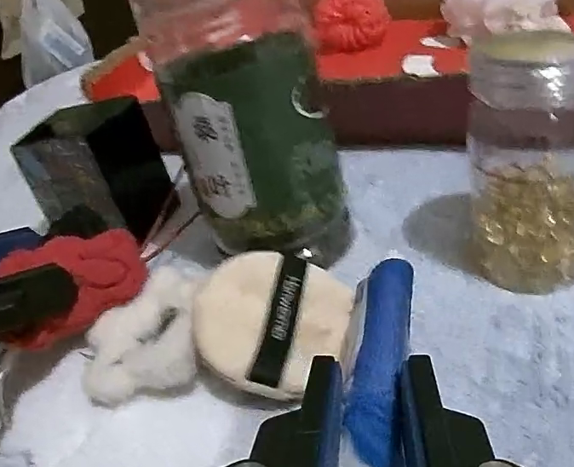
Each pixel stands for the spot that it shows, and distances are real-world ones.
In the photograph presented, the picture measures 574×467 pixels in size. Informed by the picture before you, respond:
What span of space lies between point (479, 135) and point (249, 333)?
0.297ft

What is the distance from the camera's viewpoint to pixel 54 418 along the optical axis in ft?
0.56

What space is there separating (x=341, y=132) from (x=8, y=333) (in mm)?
184

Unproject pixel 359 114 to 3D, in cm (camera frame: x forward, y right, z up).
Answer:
(25.1, 3.5, 5.8)

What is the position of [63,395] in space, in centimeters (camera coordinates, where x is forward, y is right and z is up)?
(18.1, -8.7, -6.0)

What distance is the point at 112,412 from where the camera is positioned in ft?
0.55

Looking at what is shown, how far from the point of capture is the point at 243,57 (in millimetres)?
156

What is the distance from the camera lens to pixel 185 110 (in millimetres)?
167

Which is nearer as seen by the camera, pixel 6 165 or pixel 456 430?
pixel 456 430

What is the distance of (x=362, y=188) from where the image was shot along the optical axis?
0.24m

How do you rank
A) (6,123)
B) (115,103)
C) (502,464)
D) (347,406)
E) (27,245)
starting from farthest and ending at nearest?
(6,123)
(115,103)
(27,245)
(347,406)
(502,464)

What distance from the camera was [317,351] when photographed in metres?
0.15

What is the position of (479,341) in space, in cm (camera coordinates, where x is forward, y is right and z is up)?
(14.9, 5.8, -3.3)

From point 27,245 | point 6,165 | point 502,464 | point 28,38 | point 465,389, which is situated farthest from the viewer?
point 28,38

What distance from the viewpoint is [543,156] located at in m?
0.14

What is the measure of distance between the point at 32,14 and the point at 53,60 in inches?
5.64

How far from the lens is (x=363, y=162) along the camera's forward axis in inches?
10.10

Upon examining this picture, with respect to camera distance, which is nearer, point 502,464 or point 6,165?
point 502,464

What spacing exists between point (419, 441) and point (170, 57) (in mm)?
133

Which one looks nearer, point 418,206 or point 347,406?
point 347,406

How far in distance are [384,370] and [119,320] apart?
0.368 ft

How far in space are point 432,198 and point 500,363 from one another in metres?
0.09

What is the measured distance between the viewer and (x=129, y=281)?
0.20m
